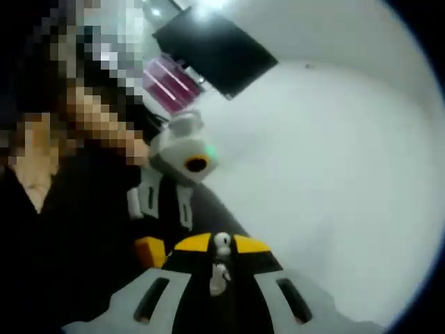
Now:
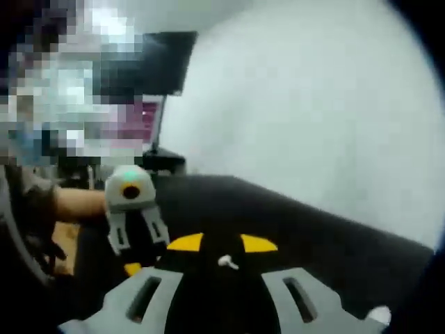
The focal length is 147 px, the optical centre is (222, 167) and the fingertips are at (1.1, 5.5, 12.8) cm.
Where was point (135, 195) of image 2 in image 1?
[196, 170]
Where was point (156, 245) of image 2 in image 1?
[182, 229]
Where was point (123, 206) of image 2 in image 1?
[173, 170]
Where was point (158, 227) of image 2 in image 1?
[187, 211]
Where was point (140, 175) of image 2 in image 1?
[217, 154]
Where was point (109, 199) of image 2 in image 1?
[164, 154]
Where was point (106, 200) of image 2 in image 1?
[155, 152]
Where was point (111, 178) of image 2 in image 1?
[188, 138]
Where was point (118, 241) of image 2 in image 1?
[147, 202]
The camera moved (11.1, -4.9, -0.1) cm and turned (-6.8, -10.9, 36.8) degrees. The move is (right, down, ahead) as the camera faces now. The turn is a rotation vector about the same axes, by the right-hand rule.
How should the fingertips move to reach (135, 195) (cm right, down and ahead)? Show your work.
In image 1: (196, 170)
Lens distortion: too large to triangulate
Depth ≈ 17.0 cm
Right of the camera ≈ -11.6 cm
Down from the camera ≈ 3.8 cm
From the fingertips = (right, down, depth) − fingertips = (-11.6, 3.8, 17.0) − (1.1, 5.5, 12.8) = (-12.7, -1.7, 4.2) cm
Between the fingers? no
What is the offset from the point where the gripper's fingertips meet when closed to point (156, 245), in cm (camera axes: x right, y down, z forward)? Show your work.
In image 1: (182, 229)
Lens distortion: too large to triangulate
Depth ≈ 16.5 cm
Right of the camera ≈ -9.1 cm
Down from the camera ≈ 10.7 cm
From the fingertips = (right, down, depth) − fingertips = (-9.1, 10.7, 16.5) − (1.1, 5.5, 12.8) = (-10.2, 5.2, 3.7) cm
Between the fingers? no
